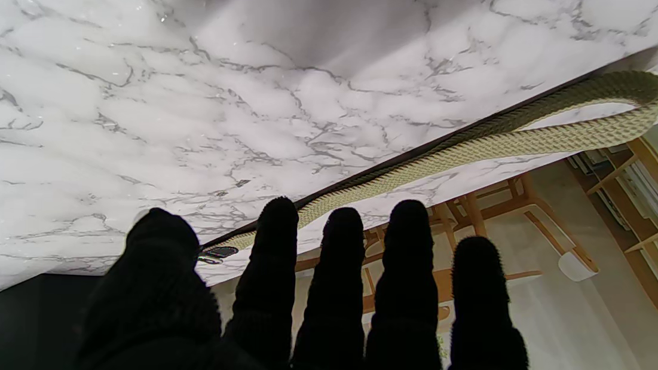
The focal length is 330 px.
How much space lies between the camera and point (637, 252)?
1.765 ft

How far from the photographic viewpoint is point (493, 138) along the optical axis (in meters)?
0.257

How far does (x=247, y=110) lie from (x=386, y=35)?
3.37 inches

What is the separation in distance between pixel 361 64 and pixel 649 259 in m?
0.642

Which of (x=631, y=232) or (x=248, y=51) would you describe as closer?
(x=248, y=51)

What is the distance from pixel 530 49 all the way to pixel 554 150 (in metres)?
0.097

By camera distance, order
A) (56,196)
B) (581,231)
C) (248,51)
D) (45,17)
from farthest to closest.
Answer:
(581,231)
(56,196)
(248,51)
(45,17)

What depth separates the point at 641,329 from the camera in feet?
1.610

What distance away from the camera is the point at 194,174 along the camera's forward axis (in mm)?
241

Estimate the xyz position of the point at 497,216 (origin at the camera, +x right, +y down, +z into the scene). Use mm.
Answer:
(321, 61, 627)

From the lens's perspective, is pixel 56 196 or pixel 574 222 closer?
pixel 56 196

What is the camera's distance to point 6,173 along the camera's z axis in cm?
18.9

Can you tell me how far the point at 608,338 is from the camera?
497 mm

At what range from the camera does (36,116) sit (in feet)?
0.515

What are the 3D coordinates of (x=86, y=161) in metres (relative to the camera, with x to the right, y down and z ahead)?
(-0.149, -0.014, 0.197)

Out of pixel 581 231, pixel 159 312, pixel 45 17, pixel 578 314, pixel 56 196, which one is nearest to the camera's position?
pixel 159 312

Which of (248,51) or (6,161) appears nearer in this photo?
(248,51)

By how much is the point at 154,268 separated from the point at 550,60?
0.822ft

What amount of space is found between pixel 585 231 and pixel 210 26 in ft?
2.223

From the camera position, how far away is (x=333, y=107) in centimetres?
20.7

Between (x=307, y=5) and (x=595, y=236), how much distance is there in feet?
2.145

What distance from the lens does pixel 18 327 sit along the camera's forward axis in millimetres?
351

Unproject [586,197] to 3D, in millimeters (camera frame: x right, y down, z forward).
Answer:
(465, 23, 595)
